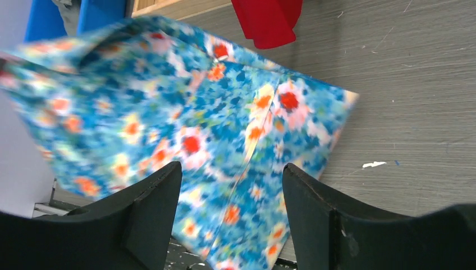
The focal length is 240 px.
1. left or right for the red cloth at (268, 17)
Right, I think.
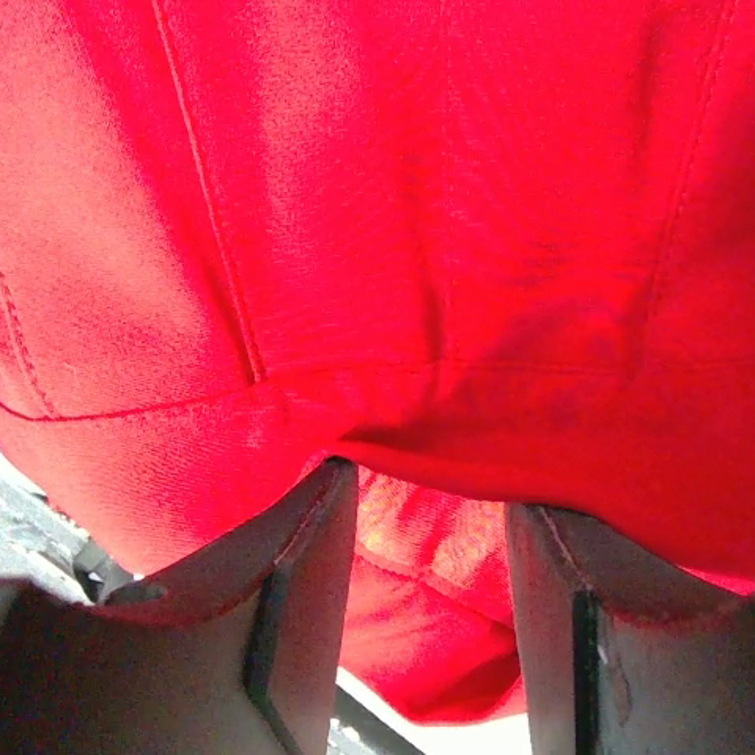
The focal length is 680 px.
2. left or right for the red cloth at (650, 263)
Right, I think.
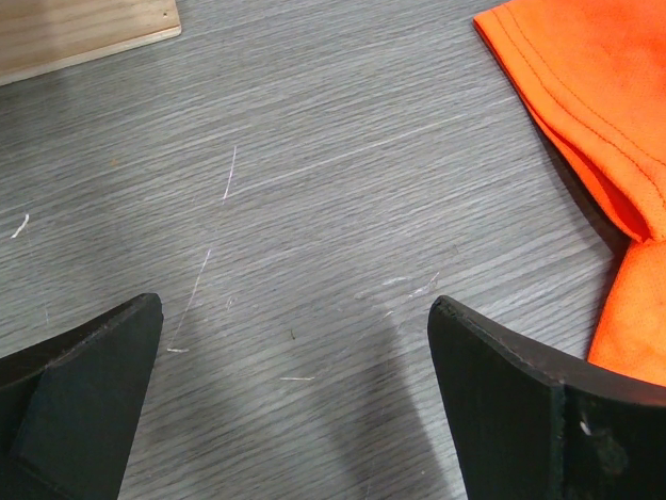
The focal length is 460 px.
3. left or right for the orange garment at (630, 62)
Right, I think.
